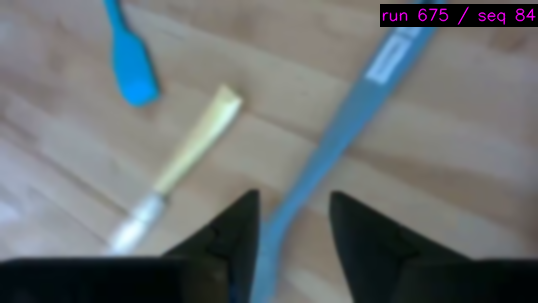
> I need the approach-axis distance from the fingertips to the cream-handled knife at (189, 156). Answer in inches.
approx. 4.2 inches
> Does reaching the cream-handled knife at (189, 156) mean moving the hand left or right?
left
